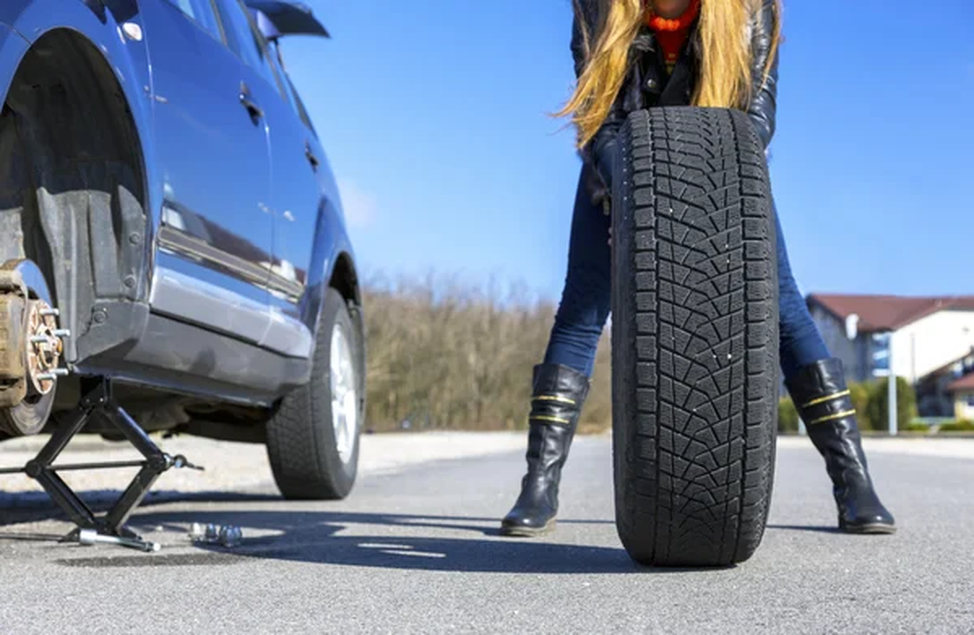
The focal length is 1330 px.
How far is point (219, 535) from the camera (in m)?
3.400
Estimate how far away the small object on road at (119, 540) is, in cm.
326.0
